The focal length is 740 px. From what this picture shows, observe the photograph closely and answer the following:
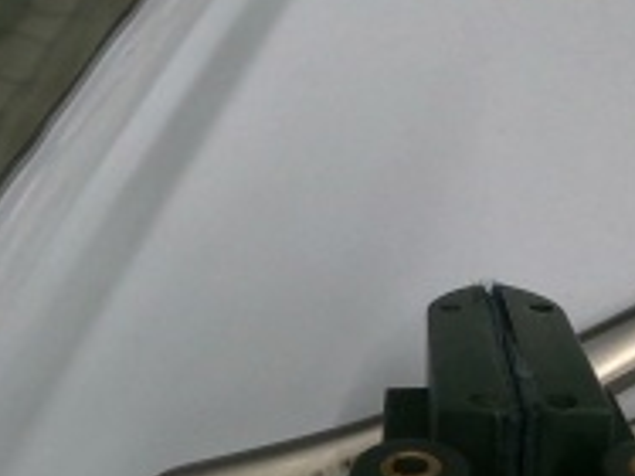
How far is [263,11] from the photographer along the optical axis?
0.578ft

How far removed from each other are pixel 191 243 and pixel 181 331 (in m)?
0.018

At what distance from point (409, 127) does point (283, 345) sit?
5.3 centimetres

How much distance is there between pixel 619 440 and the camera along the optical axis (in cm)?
7.4

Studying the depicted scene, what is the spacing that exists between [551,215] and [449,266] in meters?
0.022

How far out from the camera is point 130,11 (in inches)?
6.90

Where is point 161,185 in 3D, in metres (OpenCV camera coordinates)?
(-0.030, -0.010, 0.152)

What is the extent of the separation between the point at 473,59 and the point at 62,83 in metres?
0.085

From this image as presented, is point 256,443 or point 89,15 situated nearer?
point 256,443

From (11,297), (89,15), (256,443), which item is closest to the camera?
(256,443)

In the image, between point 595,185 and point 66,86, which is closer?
point 595,185

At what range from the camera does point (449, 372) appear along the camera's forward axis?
8.1cm

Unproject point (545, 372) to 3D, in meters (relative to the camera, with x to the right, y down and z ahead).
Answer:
(0.025, 0.015, 0.078)

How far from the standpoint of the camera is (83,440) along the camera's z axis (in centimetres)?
12.5

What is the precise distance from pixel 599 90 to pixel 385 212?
54 mm

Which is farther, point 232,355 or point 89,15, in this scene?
point 89,15

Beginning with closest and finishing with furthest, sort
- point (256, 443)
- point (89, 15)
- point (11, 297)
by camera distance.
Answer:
point (256, 443)
point (11, 297)
point (89, 15)

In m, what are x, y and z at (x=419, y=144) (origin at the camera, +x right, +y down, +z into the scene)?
(0.021, -0.019, 0.150)

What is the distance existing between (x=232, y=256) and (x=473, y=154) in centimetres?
5.1

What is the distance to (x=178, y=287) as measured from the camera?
13.9 cm

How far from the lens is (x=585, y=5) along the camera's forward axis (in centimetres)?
16.5

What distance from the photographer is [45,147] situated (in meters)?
0.160

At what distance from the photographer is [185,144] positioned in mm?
157
